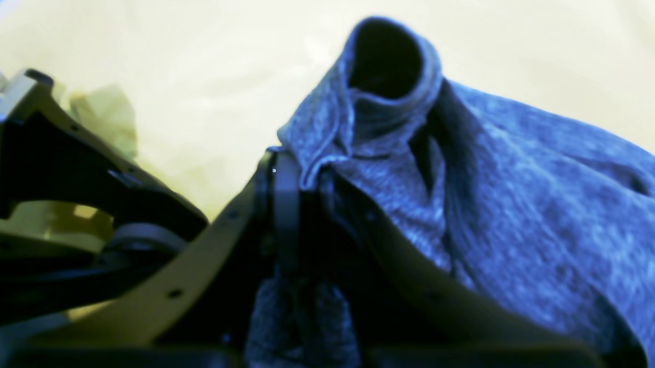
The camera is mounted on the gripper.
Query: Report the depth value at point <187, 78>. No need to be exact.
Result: about 0.16 metres
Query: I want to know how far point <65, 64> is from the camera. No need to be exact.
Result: about 0.16 metres
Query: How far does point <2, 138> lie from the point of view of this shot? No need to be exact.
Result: about 0.10 metres
